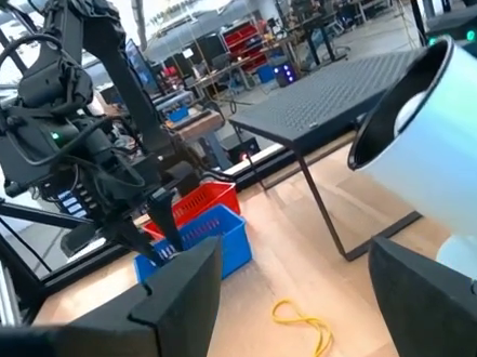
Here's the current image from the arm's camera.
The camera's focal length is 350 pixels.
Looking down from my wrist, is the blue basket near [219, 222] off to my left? Yes.
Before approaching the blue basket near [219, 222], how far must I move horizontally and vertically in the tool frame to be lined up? Left 87 mm, down 179 mm.
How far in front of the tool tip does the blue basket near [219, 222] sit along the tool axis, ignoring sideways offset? 403 mm.
